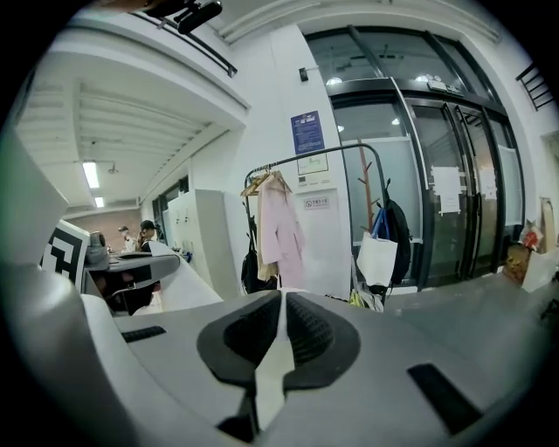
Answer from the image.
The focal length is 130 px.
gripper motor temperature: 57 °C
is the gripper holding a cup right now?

no, it's not holding one

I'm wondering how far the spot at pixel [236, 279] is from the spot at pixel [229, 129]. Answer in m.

2.17m

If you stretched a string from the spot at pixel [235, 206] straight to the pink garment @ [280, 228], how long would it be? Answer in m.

1.05m

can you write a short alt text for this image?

a fisheye view from a gripper in a white indoor space, with a clothes rack standing near glass doors.

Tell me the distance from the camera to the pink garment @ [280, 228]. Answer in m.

0.91m

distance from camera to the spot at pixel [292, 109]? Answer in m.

1.20m

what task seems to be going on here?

unclear, the gripper isn't handling anything

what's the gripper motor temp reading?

the gripper motor is reading 57 °C.

